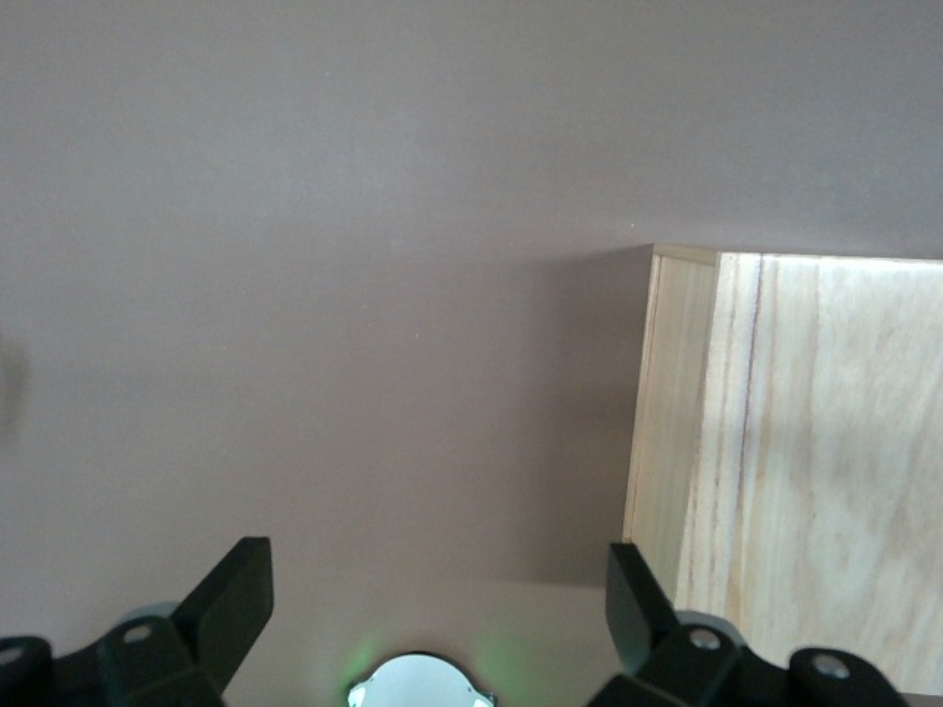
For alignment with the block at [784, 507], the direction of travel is right.
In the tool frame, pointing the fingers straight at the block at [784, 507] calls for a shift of 24 centimeters to the right and 7 centimeters down.
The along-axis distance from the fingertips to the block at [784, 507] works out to 26 centimeters.
